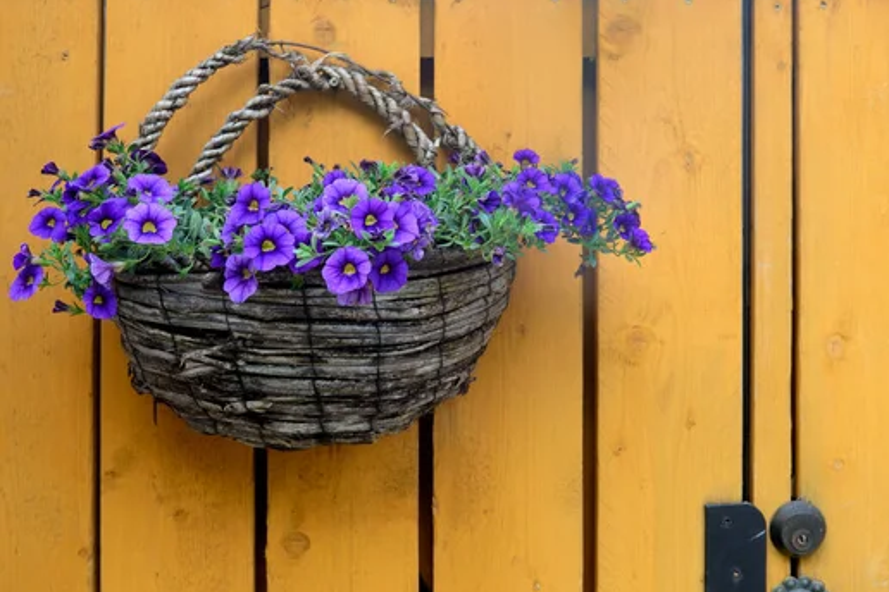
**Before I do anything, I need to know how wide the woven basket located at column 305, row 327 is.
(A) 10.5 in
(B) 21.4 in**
A

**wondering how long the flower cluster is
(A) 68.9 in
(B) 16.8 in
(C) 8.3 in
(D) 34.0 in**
B

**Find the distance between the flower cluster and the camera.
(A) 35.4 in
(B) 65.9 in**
A

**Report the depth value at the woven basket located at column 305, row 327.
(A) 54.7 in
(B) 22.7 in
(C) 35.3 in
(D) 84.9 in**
C

